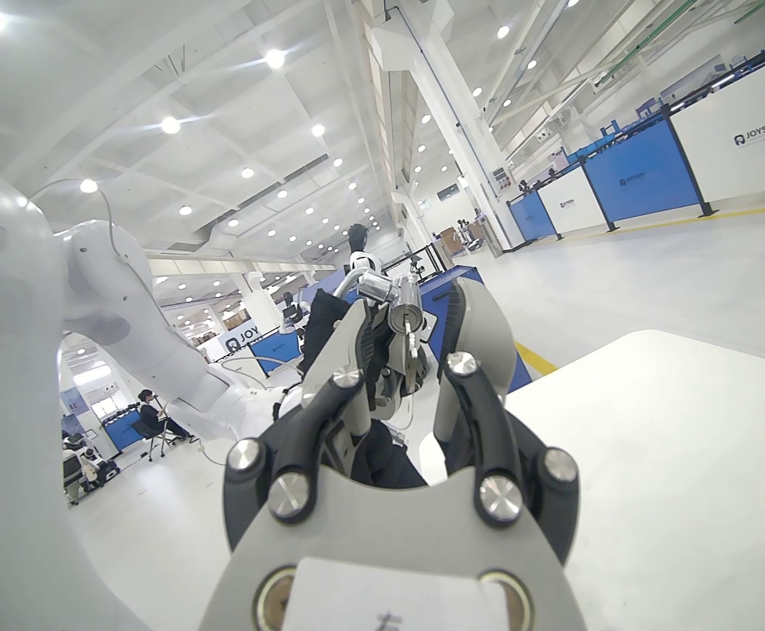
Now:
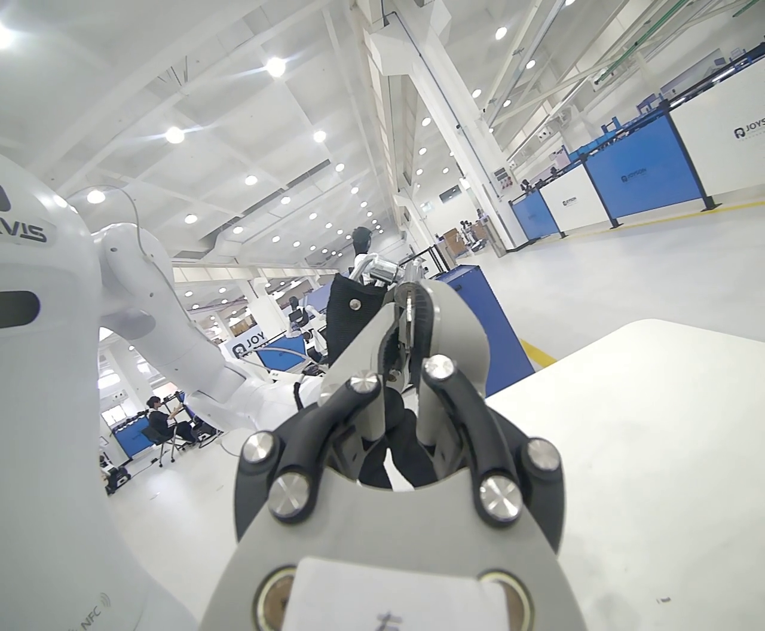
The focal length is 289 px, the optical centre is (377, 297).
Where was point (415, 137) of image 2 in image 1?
[414, 134]
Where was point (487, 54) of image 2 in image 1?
[488, 53]
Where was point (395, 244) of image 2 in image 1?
[392, 241]
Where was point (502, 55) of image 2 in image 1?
[503, 54]
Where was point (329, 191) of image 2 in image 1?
[327, 186]
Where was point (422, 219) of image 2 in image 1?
[420, 217]
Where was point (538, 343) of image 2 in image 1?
[534, 347]
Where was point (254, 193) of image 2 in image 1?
[251, 186]
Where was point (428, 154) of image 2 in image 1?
[427, 152]
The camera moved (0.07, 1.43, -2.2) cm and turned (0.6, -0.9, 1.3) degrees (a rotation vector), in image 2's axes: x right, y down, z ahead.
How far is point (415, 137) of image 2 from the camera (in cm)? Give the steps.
In image 1: (414, 134)
Lens distortion: small
With the camera's turn undone = (414, 134) rotated by (-0.6, 0.9, -1.3) degrees = (415, 137)
Disparity in x = 415 - 415 = 0 px, too small to triangulate
Estimated depth ≈ 572.0 cm
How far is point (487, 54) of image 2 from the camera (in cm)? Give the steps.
In image 1: (488, 53)
Lens distortion: too large to triangulate
Estimated depth ≈ 476.5 cm
